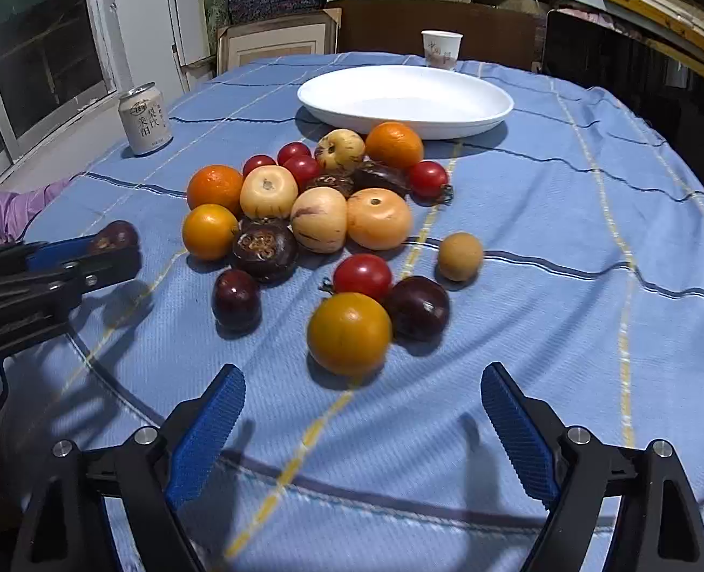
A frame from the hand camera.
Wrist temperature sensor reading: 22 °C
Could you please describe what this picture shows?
Robot grippers are positioned over a table covered with a blue cloth, on which there are assorted fruits, a white plate, a can and a paper cup.
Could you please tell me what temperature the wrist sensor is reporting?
The wrist sensor is reporting a temperature of 22 °C.
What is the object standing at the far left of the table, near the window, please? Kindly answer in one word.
Can
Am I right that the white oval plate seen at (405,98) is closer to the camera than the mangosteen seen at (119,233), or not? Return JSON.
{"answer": false}
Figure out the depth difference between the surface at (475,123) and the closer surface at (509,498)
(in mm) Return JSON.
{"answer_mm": 158}
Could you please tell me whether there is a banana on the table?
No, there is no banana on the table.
